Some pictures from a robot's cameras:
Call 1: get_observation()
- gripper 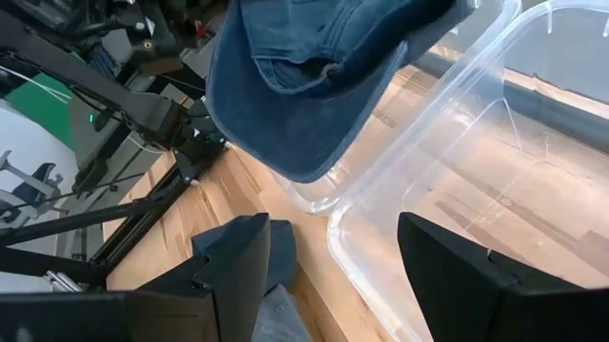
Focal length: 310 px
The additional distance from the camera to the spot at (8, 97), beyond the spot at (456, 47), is 102.9 inches.
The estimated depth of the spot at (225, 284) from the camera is 2.5 inches.
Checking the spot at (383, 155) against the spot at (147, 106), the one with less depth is the spot at (383, 155).
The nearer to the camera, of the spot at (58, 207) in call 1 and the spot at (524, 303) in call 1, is the spot at (524, 303) in call 1.
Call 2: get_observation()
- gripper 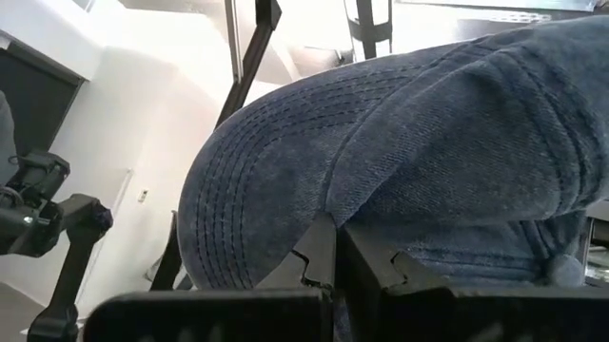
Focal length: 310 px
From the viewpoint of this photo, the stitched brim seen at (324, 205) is 4.3 inches away.
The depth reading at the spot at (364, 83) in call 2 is 4.7 inches.
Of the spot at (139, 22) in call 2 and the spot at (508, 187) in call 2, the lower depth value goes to the spot at (508, 187) in call 2.
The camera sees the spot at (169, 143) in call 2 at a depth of 123.6 inches.
